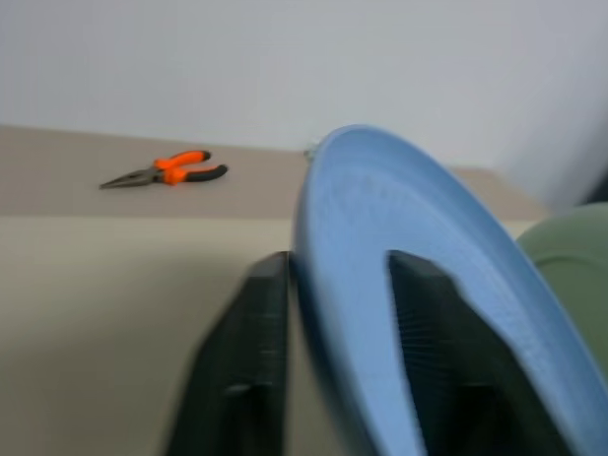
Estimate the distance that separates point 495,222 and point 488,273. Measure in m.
0.03 metres
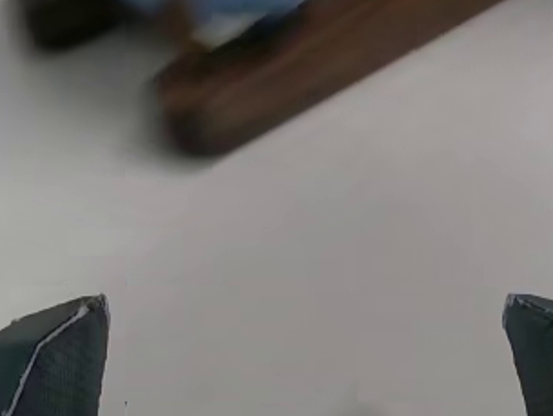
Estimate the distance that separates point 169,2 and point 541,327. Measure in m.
0.13 metres
